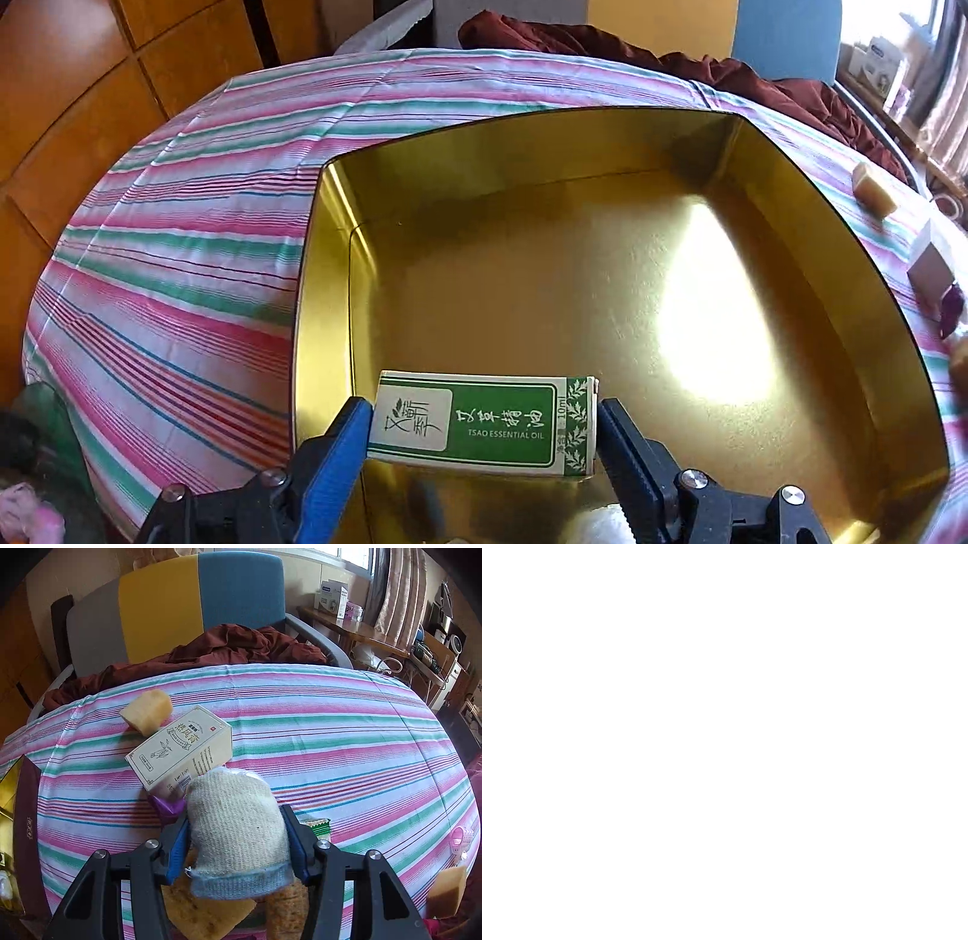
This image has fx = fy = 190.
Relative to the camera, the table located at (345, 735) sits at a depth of 231 millimetres.
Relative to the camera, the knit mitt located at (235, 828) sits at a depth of 80 millimetres.
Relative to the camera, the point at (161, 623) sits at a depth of 603 millimetres.
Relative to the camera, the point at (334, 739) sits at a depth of 228 millimetres.
